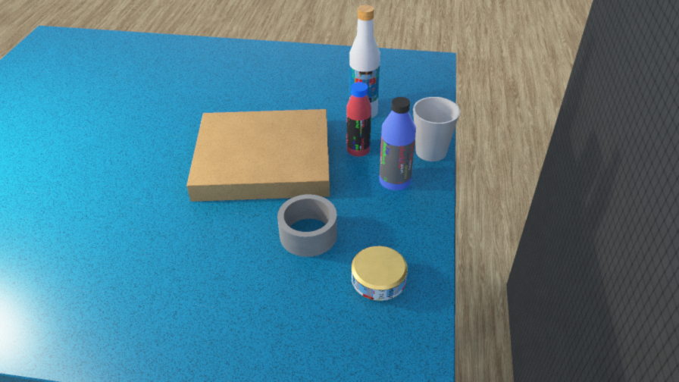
Tell me the distance between the camera and the cup at (432, 133).

Somewhere near 41.1 inches.

Camera distance of the spot at (266, 106)?

The camera is 48.8 inches from the spot at (266, 106).

In this picture, how far from the camera is the bottle at (358, 120)?

I'd estimate 41.5 inches.

From the bottle at (358, 120), how far is the spot at (411, 71)?

approx 13.6 inches

how far away is the spot at (6, 190) from the camera in this shot

About 41.4 inches.

Camera-to-spot at (196, 159) range?

About 41.3 inches.

